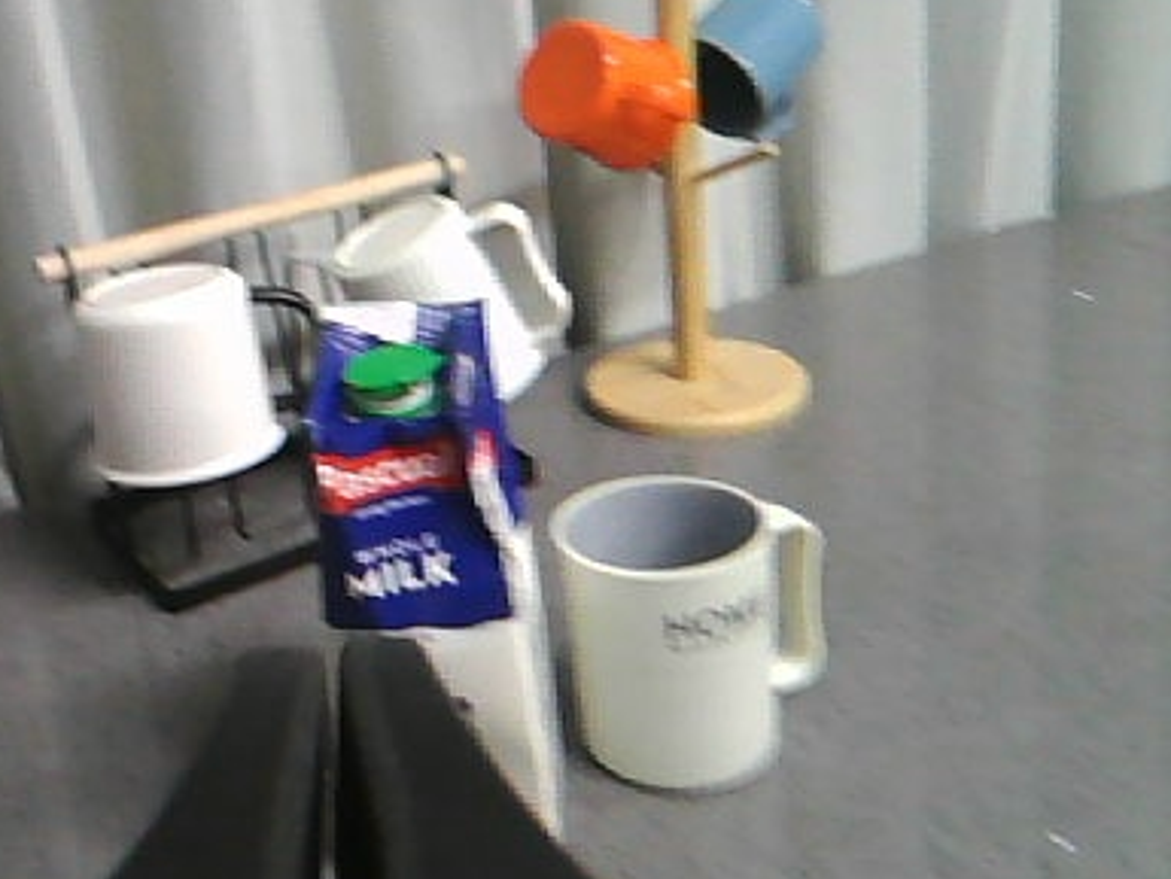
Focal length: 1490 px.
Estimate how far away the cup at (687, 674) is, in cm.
59.6
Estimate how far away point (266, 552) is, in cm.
79.0
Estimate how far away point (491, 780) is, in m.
0.09
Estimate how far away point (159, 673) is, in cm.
70.3
